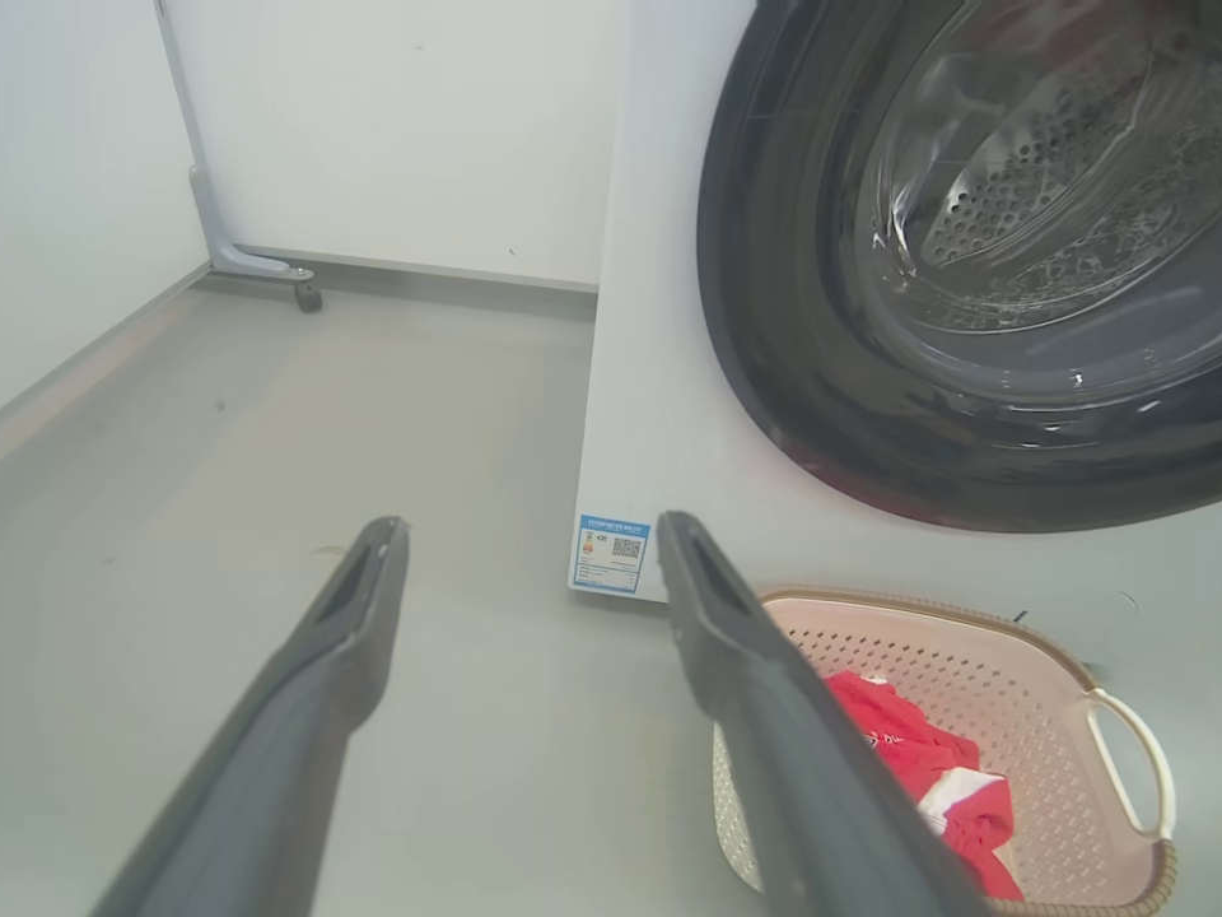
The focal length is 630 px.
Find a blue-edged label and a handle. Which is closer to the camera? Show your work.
Blue-edged label: at (614, 539), depth ~ 63.2 cm
Handle: at (1106, 702), depth ~ 46.3 cm
Compare the depths: 46.3 < 63.2
Answer: handle
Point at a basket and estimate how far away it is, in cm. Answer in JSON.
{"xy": [998, 685], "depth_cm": 55.0}
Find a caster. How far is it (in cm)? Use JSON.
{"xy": [308, 297], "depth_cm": 125.4}
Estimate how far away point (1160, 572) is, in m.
0.539
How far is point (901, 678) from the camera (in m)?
0.589
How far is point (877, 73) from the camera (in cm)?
32.8
